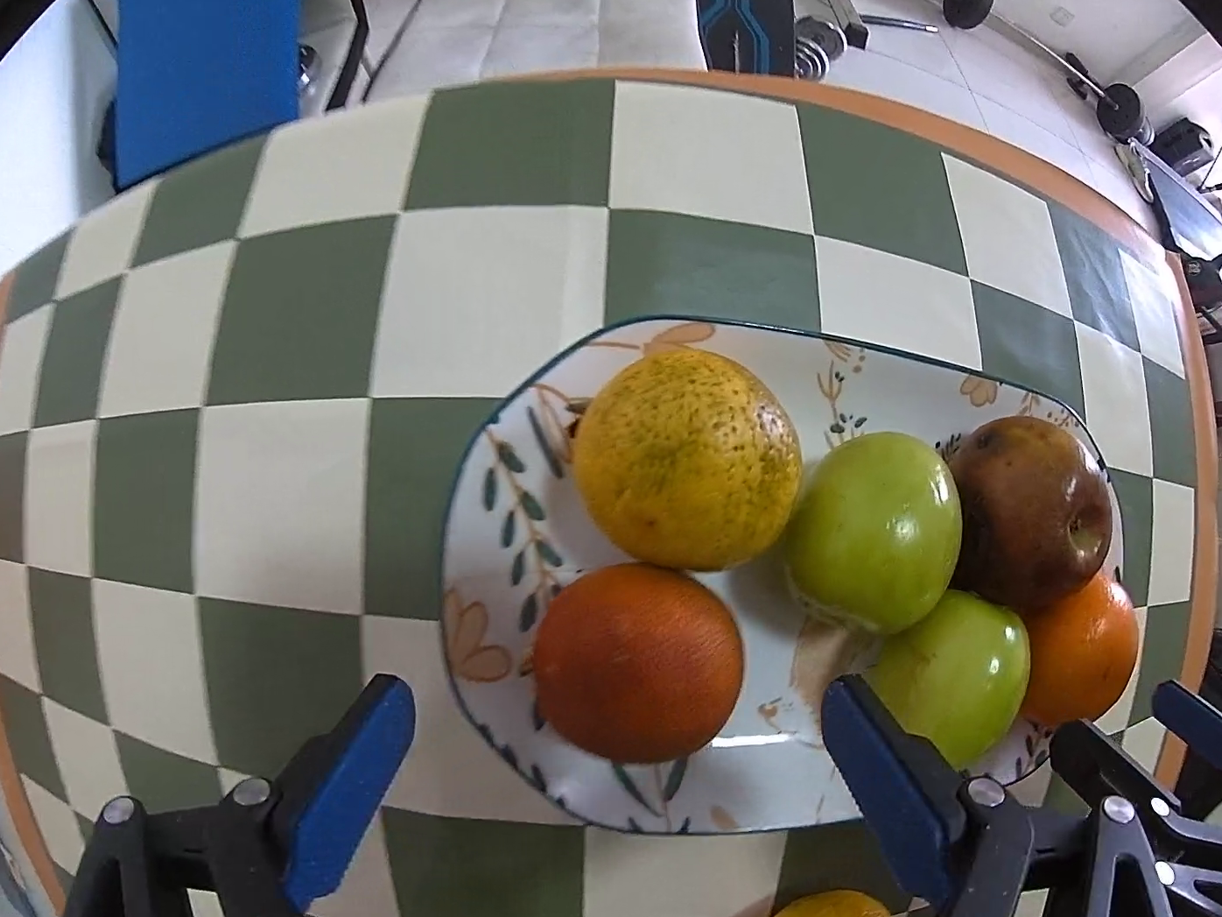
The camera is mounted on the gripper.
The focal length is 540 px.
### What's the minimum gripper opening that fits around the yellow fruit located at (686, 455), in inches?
2.2 inches

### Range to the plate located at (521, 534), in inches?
6.3 inches

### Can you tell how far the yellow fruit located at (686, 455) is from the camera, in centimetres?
11.4 centimetres

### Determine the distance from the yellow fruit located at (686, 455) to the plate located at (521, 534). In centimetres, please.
6.6 centimetres

